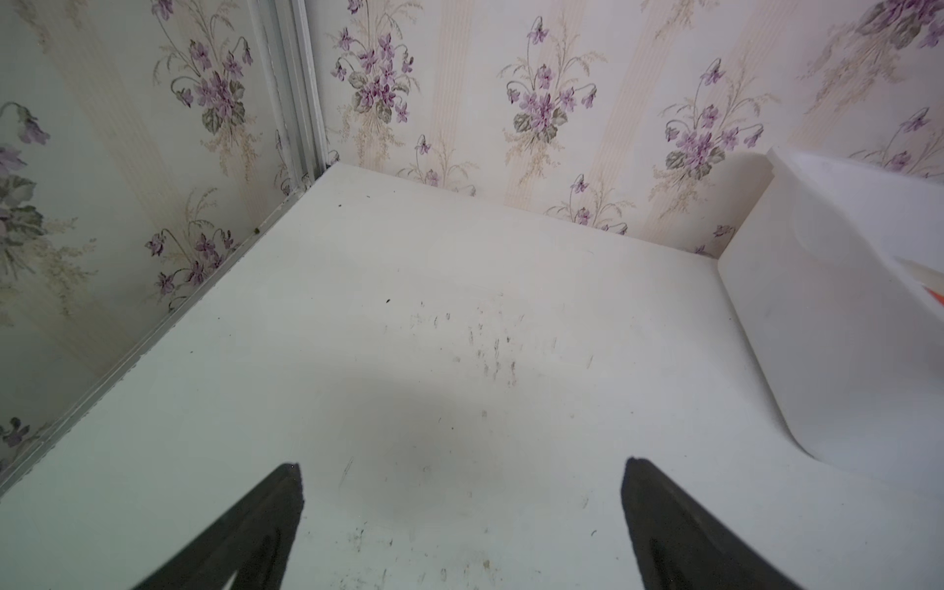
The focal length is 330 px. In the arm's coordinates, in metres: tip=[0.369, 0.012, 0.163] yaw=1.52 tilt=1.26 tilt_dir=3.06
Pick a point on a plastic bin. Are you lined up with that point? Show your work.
Plastic bin: pixel (840, 316)
Where the gripper would land if lowered straight down: (434, 573)
Offset right in the image ≈ 0.305 m
Offset up in the image ≈ 0.138 m
Image right, in the arm's axes = (cos(yaw), sin(yaw)) = (cos(1.52), sin(1.52)) = (0.051, 0.999)
Image up, in the arm's axes = (-sin(yaw), cos(yaw)) = (-0.999, 0.051)
Move = offset right × image right + offset up × image up = 0.305 × (0.051, 0.999) + 0.138 × (-0.999, 0.051) = (-0.122, 0.312) m
Goal = tip + move = (0.369, 0.012) + (-0.122, 0.312) = (0.247, 0.324) m
Distance to move = √((-0.122)² + 0.312²) = 0.335 m
Lined up (within 0.02 m)? 0.335 ≥ 0.02, so no
